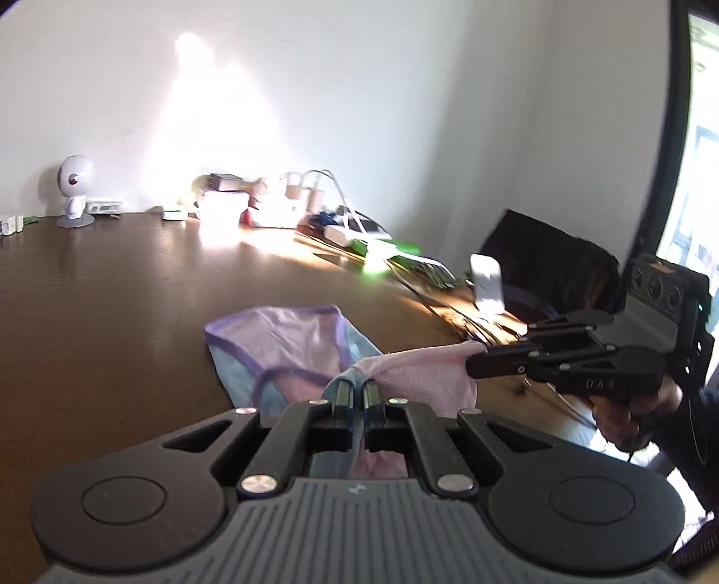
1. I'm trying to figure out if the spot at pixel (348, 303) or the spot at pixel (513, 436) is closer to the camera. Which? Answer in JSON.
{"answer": "spot at pixel (513, 436)"}
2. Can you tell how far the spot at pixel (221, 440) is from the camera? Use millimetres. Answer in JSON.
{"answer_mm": 73}
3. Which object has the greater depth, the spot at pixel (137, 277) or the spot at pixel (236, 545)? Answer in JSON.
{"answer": "spot at pixel (137, 277)"}
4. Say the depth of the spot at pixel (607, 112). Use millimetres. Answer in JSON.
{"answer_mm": 877}
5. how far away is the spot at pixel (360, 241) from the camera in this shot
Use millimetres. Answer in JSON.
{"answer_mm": 660}
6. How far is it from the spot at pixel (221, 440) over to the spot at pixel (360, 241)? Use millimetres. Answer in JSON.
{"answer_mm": 609}
